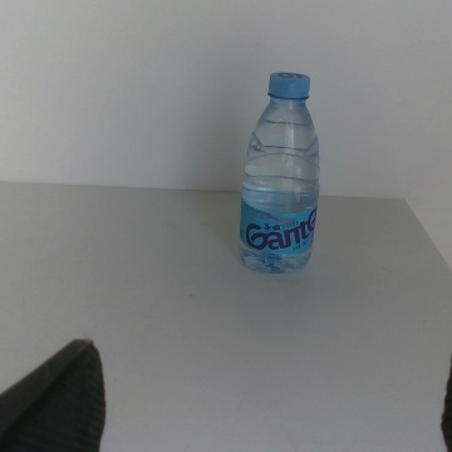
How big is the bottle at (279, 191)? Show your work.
Real span ≈ 17.0 cm
Edges: (275, 273), (287, 73)
Span in the image = √((287 − 275)² + (273 − 73)²) = 200 px
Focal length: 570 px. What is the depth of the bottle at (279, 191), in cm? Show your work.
Distance = focal length × real span ÷ span in the image = 570 × 17.0 ÷ 200 = 48.5 cm
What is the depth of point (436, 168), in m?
0.672
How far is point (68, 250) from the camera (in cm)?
51.7
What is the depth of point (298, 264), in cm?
50.5
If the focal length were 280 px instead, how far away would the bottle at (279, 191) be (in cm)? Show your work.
Distance = focal length × real span ÷ span in the image = 280 × 17.0 ÷ 200 = 23.8 cm
